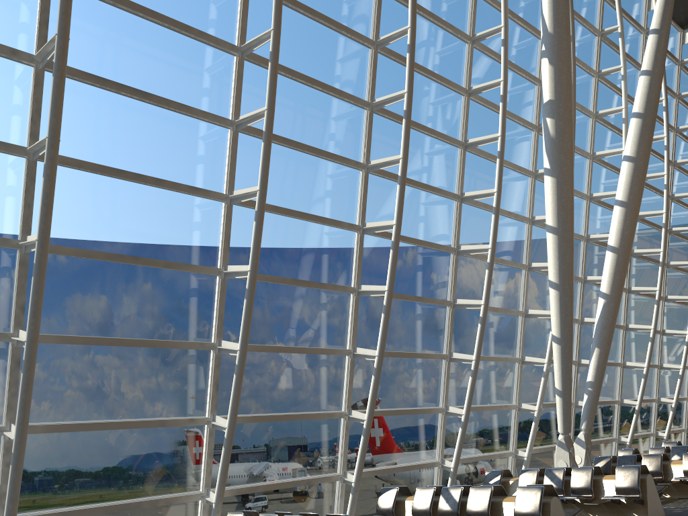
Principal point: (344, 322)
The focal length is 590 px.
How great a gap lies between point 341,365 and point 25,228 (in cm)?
546

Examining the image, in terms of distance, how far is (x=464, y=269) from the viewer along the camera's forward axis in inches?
501

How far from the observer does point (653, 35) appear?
14.5 meters

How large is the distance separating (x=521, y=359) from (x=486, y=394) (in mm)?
1424

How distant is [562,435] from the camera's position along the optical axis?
12.7 metres

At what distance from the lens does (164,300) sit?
837cm

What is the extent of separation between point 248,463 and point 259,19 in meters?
6.94

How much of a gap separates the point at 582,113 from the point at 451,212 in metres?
6.16

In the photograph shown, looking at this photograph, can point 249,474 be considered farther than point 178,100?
Yes

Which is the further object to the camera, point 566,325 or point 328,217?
point 566,325

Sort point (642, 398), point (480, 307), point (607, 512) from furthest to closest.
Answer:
point (642, 398)
point (480, 307)
point (607, 512)

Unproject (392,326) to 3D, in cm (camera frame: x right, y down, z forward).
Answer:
(92, 7, 1135)

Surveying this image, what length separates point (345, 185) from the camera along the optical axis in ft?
34.3

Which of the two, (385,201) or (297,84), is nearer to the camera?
(297,84)

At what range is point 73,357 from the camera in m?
7.61

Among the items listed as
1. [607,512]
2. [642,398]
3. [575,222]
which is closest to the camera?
[607,512]

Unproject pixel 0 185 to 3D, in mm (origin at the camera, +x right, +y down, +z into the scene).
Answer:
(-4060, -1613, 6998)

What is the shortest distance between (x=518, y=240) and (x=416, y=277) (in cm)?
366

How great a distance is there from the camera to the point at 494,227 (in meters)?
11.7

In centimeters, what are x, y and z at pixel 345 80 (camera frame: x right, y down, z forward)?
(2, -423, 1036)

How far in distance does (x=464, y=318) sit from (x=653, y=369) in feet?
32.8

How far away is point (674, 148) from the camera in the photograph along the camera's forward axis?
19519 millimetres

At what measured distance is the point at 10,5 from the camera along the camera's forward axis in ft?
22.9
